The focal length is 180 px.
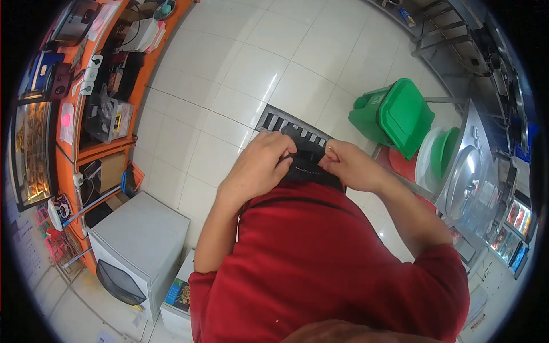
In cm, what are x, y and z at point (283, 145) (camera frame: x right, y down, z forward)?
(1.4, -5.1, 28.9)

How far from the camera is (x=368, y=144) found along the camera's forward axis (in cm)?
127.7

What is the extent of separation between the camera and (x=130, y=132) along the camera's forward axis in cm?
113.4

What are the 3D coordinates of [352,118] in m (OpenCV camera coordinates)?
(0.606, -0.451, 1.213)

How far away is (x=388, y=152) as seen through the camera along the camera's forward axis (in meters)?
1.18

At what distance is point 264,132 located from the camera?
324 mm

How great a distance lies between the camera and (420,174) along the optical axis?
0.82 m

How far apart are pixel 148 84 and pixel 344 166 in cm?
170.3

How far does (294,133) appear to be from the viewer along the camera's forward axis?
127.5 centimetres

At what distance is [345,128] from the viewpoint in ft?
4.20

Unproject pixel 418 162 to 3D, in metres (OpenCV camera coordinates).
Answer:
(0.892, -0.085, 0.814)

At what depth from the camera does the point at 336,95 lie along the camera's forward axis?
3.997 feet

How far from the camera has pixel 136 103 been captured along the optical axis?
3.496 feet

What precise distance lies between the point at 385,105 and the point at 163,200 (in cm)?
190.3

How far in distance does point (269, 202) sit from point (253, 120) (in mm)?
1075

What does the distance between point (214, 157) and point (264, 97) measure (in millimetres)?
621

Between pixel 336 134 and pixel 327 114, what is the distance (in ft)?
0.56
